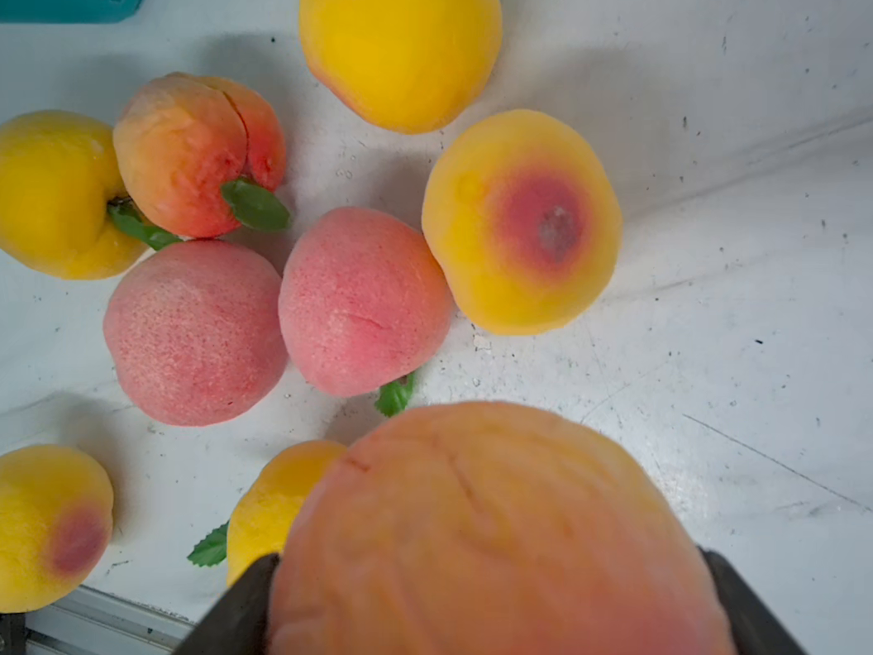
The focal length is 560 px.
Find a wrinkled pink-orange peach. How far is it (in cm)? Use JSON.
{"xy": [497, 618], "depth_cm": 6.3}
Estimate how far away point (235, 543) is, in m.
0.23
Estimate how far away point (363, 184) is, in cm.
27.2
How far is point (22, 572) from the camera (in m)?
0.28
